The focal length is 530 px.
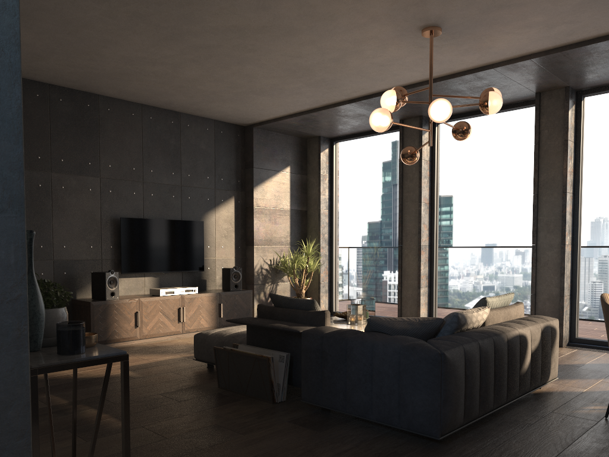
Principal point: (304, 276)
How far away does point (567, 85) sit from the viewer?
596cm

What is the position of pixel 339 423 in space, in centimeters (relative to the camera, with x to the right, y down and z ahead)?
(23, 97, 347)

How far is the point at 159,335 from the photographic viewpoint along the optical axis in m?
6.61

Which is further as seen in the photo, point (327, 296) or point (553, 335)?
point (327, 296)

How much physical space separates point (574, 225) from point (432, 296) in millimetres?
2124

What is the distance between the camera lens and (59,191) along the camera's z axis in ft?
20.3

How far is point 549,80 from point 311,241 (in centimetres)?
432

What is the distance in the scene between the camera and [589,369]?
5.04m

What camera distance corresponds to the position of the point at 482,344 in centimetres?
333

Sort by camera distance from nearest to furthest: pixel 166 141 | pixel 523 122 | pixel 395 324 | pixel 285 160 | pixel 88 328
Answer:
pixel 395 324
pixel 88 328
pixel 523 122
pixel 166 141
pixel 285 160

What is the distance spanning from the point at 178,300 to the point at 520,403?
14.4 ft

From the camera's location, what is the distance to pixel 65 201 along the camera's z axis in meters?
6.23

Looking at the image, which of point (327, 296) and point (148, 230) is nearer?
point (148, 230)

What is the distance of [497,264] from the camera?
6.95 metres

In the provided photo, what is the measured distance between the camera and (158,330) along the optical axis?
6.60 m

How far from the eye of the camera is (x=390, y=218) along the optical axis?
8.10 meters

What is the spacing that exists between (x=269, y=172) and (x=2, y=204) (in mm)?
7122

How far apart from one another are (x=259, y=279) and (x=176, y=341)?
2062 mm

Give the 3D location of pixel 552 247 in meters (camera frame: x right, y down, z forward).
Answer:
(2.93, -0.35, 6.21)

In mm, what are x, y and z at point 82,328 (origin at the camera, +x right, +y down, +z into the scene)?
(-700, 164, 1656)

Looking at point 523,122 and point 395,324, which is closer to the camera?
point 395,324

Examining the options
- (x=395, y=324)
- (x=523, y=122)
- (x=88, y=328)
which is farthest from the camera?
(x=523, y=122)

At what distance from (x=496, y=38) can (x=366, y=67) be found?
1.34m
